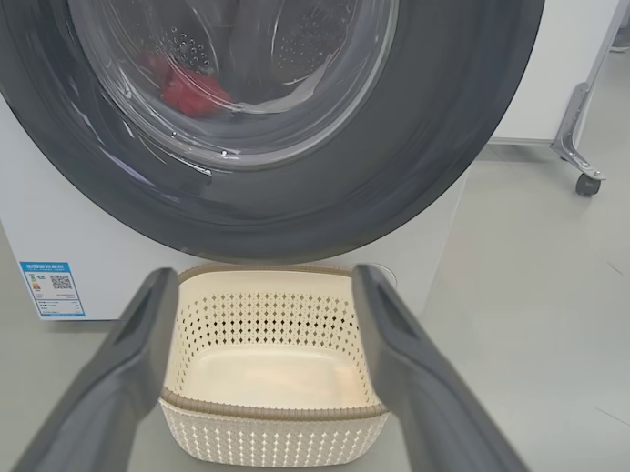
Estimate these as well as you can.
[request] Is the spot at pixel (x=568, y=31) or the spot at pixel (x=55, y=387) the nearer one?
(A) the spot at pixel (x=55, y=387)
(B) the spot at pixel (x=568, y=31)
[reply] (A)
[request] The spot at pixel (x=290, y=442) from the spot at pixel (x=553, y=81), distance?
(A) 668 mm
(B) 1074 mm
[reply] (B)
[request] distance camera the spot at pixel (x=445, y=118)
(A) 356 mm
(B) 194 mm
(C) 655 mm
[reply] (A)
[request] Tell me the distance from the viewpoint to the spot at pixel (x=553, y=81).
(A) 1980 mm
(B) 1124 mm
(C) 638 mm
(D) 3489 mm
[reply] (B)
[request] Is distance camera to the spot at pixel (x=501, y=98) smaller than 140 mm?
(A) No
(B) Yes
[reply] (A)
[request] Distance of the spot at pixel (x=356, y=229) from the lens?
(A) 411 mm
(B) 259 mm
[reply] (A)
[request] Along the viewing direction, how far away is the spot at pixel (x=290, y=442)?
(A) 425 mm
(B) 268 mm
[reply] (A)
